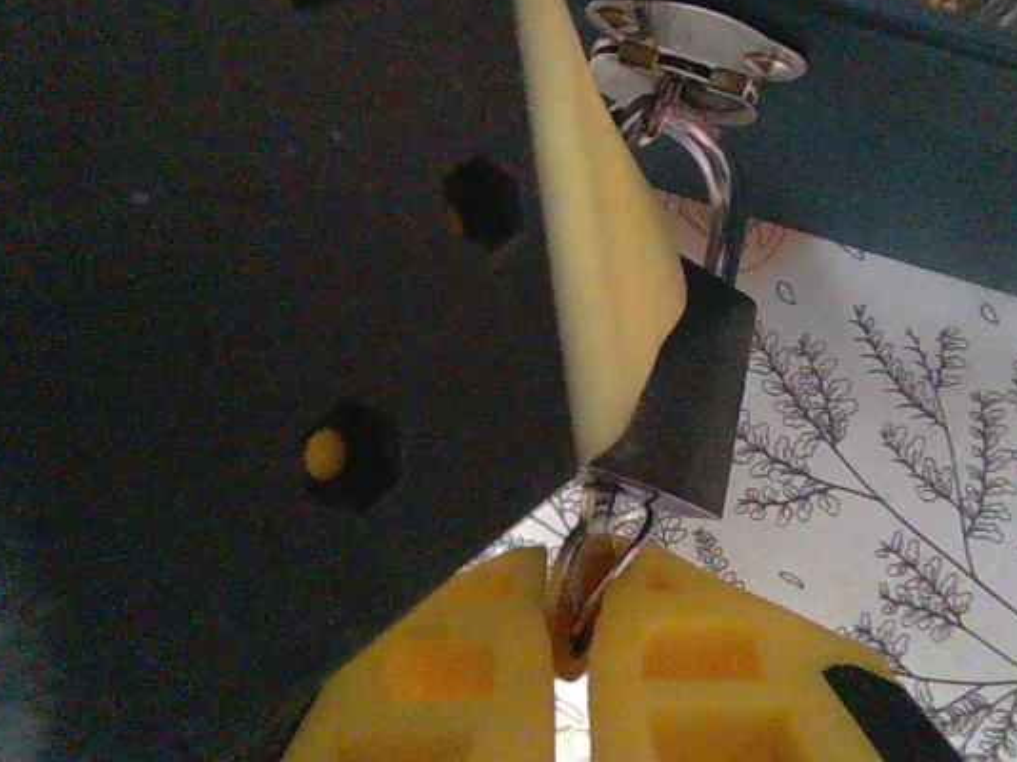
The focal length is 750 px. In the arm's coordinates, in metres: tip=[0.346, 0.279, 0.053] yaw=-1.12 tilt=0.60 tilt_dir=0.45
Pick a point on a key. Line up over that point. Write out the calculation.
Key: at (574, 595)
Where the gripper would land: (567, 541)
Gap right in the image ≈ 0.001 m
Gap up in the image ≈ 0.002 m
Image right, in the arm's axes = (cos(yaw), sin(yaw)) = (cos(-1.12), sin(-1.12)) = (0.436, -0.900)
Image up, in the arm's axes = (-sin(yaw), cos(yaw)) = (0.900, 0.436)
Move = gap right × image right + gap up × image up = 0.001 × (0.436, -0.900) + 0.002 × (0.900, 0.436) = (0.002, 0.000) m
Target = tip + move = (0.346, 0.279) + (0.002, 0.000) = (0.348, 0.279) m
Length of the move = √(0.002² + 0.000²) = 0.002 m
Already lined up (within 0.02 m)? 0.002 < 0.02, so yes
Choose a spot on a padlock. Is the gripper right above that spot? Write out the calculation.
Padlock: at (692, 410)
Where the gripper would land: (567, 541)
Gap right in the image ≈ 0.016 m
Gap up in the image ≈ 0.021 m
Image right, in the arm's axes = (cos(yaw), sin(yaw)) = (cos(-1.12), sin(-1.12)) = (0.436, -0.900)
Image up, in the arm's axes = (-sin(yaw), cos(yaw)) = (0.900, 0.436)
Move = gap right × image right + gap up × image up = 0.016 × (0.436, -0.900) + 0.021 × (0.900, 0.436) = (0.026, -0.005) m
Target = tip + move = (0.346, 0.279) + (0.026, -0.005) = (0.372, 0.274) m
Length of the move = √(0.026² + (-0.005)²) = 0.026 m
Lined up (within 0.02 m)? 0.026 ≥ 0.02, so no
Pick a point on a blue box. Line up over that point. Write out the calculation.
Blue box: at (936, 134)
Where the gripper would land: (567, 541)
Gap right in the image ≈ 0.046 m
Gap up in the image ≈ 0.053 m
Image right, in the arm's axes = (cos(yaw), sin(yaw)) = (cos(-1.12), sin(-1.12)) = (0.436, -0.900)
Image up, in the arm's axes = (-sin(yaw), cos(yaw)) = (0.900, 0.436)
Move = gap right × image right + gap up × image up = 0.046 × (0.436, -0.900) + 0.053 × (0.900, 0.436) = (0.068, -0.018) m
Target = tip + move = (0.346, 0.279) + (0.068, -0.018) = (0.414, 0.261) m
Length of the move = √(0.068² + (-0.018)²) = 0.070 m
Already lined up (within 0.02 m)? 0.070 ≥ 0.02, so no
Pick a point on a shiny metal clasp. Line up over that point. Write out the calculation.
Shiny metal clasp: at (697, 39)
Where the gripper would land: (567, 541)
Gap right in the image ≈ 0.015 m
Gap up in the image ≈ 0.061 m
Image right, in the arm's axes = (cos(yaw), sin(yaw)) = (cos(-1.12), sin(-1.12)) = (0.436, -0.900)
Image up, in the arm's axes = (-sin(yaw), cos(yaw)) = (0.900, 0.436)
Move = gap right × image right + gap up × image up = 0.015 × (0.436, -0.900) + 0.061 × (0.900, 0.436) = (0.061, 0.013) m
Target = tip + move = (0.346, 0.279) + (0.061, 0.013) = (0.407, 0.292) m
Length of the move = √(0.061² + 0.013²) = 0.062 m
Already lined up (within 0.02 m)? 0.062 ≥ 0.02, so no
